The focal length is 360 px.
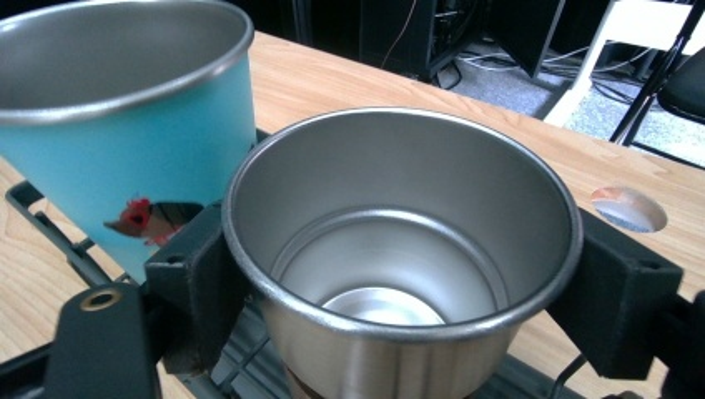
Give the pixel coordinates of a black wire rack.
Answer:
(50,225)

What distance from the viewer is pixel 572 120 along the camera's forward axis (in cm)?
140.3

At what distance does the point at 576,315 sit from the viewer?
7.8 cm

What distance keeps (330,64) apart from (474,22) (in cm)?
164.6

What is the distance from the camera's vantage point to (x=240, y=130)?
11.4cm

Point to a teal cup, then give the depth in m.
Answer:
[125, 125], 0.086 m

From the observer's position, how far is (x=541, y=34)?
1379mm

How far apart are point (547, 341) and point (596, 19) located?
1902 millimetres

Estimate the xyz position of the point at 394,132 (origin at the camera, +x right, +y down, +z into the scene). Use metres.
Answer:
(0.014, -0.021, 0.114)

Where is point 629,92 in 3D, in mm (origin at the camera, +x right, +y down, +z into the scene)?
(1203, -463, 1554)

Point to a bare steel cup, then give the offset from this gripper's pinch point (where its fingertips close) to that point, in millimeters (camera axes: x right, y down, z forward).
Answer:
(399, 250), offset (10, 13, 29)

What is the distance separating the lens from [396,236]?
139 mm

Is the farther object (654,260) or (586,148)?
(586,148)

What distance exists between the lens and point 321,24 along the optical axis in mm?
1489

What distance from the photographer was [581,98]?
1.513 m

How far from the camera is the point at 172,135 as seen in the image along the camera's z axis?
0.096 m

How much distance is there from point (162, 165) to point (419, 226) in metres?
0.088

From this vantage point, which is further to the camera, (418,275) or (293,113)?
(293,113)

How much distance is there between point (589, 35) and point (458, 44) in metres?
0.577
